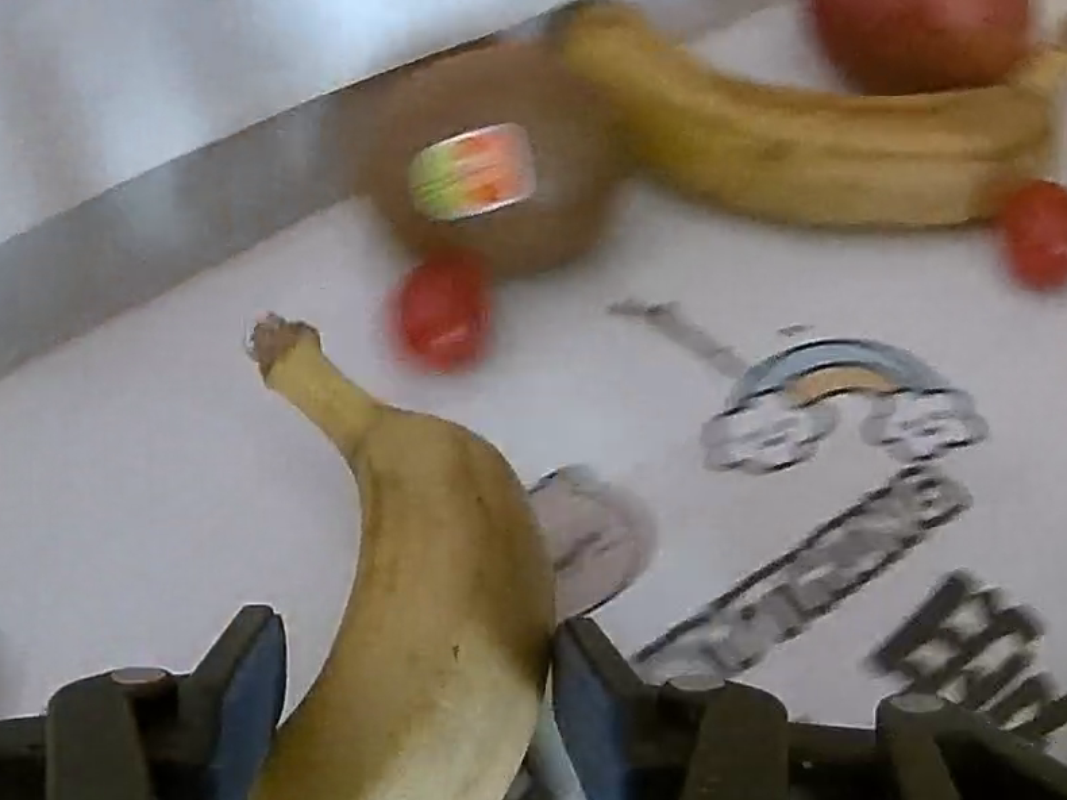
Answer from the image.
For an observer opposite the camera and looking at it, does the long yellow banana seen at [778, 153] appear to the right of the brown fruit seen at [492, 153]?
No
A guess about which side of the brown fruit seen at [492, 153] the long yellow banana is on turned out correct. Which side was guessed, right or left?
Right
